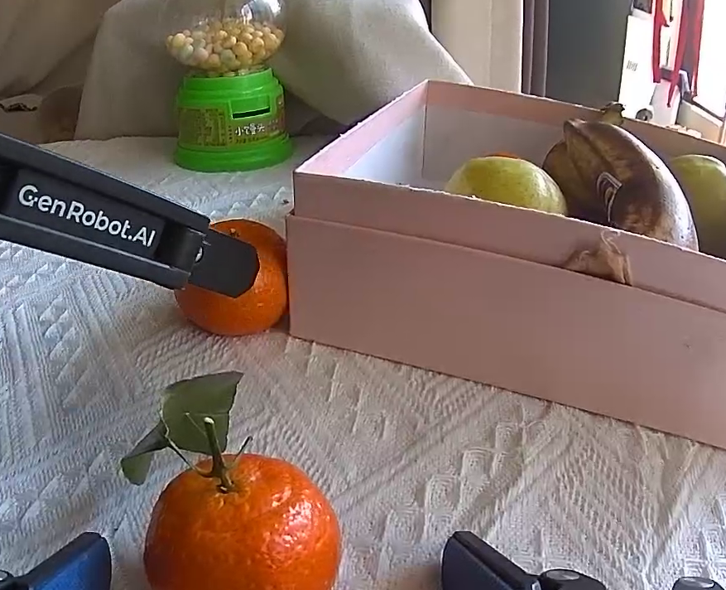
Does the surface at x=48, y=360 appear closer to the camera than the surface at x=207, y=476 in this picture? Return a boolean. -> false
Could you check if the surface at x=344, y=579 is closer to the camera than 0.4 m? Return a boolean. -> true
How far off is the surface at x=268, y=468 from whoever took this picture? I need it in metres. No need to be exact. Answer in a sentence. -> I'd estimate 0.12 m.
Give me the range from the camera to the surface at x=596, y=64. I need it in metres. No need to be exact. Tell me briefly. -> About 0.95 m from the camera.
Which has more distance from the camera: the surface at x=426, y=369 or the surface at x=374, y=534? Answer in a sentence. -> The surface at x=426, y=369 is deeper.
How distant is the surface at x=48, y=360 from the surface at x=207, y=476? I need it in metres. No need to be exact. Tell me briefly. -> Best guess: 0.14 m.
distance the surface at x=374, y=534 and the surface at x=596, y=64
I need it in metres. No need to be exact. Tell me briefly. -> About 1.00 m apart.
